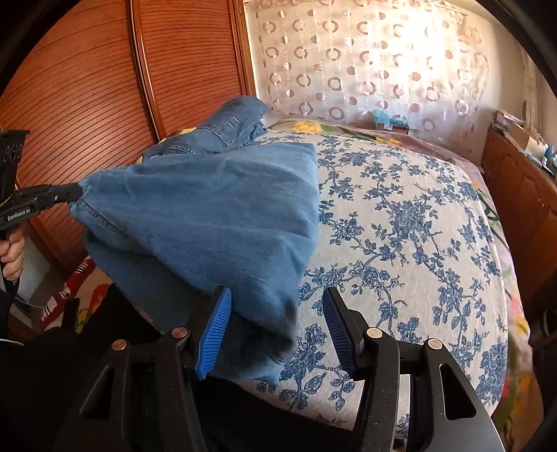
1. Which is closer to where the photo was taken from, the surface at (303,106) or the surface at (374,228)?
The surface at (374,228).
2. I'd like to know which is nearer the camera: the surface at (454,201) or the surface at (304,137).
The surface at (454,201).
3. what is the distance from camera to the surface at (433,118) minus the distance to the surface at (421,313)
1.096 m.
4. Please report the distance between the lens and the surface at (424,99).
1.174 m.
5. How far are the surface at (374,228) and the surface at (304,137) from each other?
0.288 m.
